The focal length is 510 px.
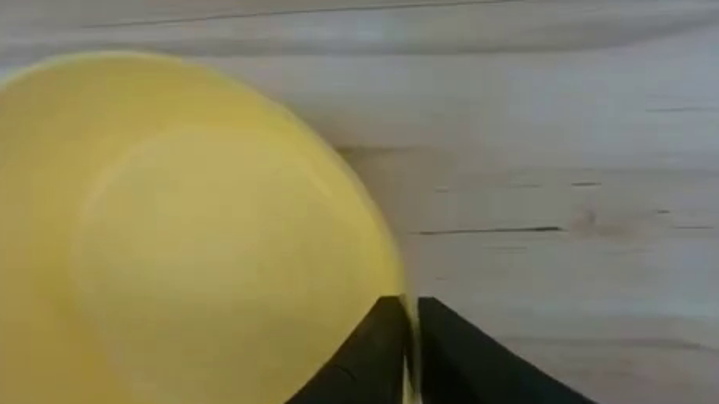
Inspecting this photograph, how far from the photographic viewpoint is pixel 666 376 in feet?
0.441

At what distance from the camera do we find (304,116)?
139 mm

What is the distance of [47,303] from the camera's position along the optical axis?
0.443 ft

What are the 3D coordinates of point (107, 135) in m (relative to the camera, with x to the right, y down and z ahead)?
(-0.063, -0.017, 0.128)

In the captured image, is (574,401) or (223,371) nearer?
(574,401)

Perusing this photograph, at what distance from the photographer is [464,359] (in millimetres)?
74

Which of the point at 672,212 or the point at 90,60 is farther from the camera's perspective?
the point at 672,212

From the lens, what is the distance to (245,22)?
0.139 metres

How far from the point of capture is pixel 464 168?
135mm

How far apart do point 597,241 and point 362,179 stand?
0.064m

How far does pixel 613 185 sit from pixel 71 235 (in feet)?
0.473

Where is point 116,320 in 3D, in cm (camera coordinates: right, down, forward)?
(-6.8, 3.3, 14.0)

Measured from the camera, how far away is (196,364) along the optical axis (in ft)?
0.454

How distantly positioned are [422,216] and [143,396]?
0.093 m

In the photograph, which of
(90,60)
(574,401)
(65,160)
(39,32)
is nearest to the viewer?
(574,401)

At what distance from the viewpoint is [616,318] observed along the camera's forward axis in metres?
0.134

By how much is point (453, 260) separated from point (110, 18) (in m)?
0.117

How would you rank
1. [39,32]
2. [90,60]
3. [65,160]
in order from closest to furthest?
[90,60]
[65,160]
[39,32]

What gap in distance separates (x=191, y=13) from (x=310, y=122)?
4.4cm

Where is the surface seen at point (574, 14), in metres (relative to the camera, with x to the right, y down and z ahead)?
(0.052, -0.046, 0.126)

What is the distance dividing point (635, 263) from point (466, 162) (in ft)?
0.169

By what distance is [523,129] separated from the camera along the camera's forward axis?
131 millimetres

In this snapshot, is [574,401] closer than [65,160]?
Yes
